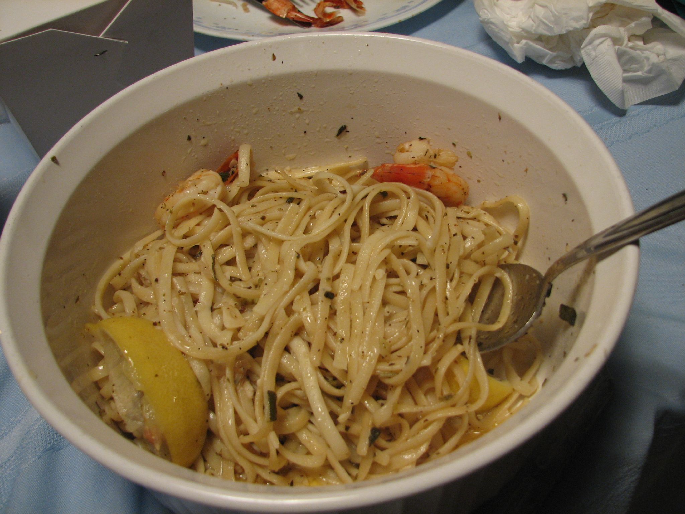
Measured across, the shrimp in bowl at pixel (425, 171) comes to two centimetres.
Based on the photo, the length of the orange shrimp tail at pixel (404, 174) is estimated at three centimetres.
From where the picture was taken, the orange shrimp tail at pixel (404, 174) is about twenty-eight centimetres away.
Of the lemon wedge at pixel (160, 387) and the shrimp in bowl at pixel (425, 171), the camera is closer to the lemon wedge.
